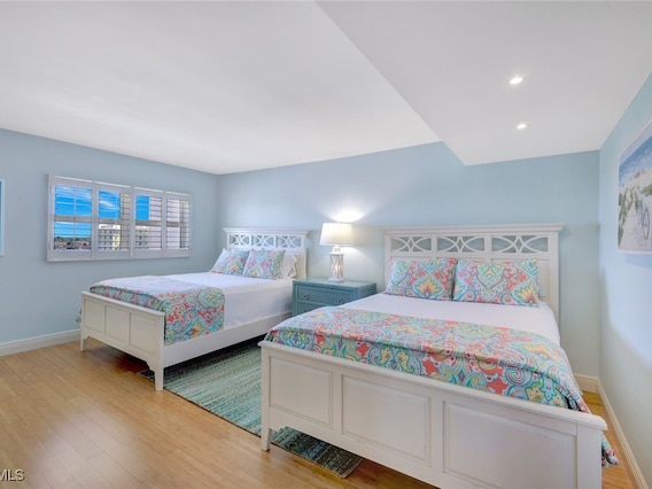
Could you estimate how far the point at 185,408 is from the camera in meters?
2.48

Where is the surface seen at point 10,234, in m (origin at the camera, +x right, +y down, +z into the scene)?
(-3.40, -0.11, 3.41)

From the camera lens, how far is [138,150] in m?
4.14

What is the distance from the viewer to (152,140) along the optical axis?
366 cm

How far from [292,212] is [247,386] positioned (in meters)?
2.58

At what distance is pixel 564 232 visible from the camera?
3.09m

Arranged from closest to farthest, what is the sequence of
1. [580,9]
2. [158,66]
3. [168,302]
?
[580,9] → [158,66] → [168,302]

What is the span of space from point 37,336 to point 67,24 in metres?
3.51

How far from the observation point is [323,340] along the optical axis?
75.2 inches

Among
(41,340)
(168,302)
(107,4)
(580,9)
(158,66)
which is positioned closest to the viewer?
(580,9)

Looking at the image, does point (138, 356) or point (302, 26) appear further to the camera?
point (138, 356)

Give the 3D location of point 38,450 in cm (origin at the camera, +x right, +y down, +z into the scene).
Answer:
(-173, 124, 191)

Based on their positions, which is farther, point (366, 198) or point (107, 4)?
point (366, 198)

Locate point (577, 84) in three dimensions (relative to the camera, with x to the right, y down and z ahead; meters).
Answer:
(1.31, -0.83, 1.77)

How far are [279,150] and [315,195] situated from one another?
833 mm

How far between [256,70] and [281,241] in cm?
296

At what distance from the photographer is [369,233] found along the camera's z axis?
13.5ft

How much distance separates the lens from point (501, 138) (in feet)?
8.61

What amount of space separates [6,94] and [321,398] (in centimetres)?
332

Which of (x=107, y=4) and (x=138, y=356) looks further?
(x=138, y=356)

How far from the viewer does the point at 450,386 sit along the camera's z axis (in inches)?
60.1

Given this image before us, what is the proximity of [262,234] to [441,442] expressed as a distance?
12.9 ft

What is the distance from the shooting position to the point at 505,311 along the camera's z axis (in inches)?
97.8
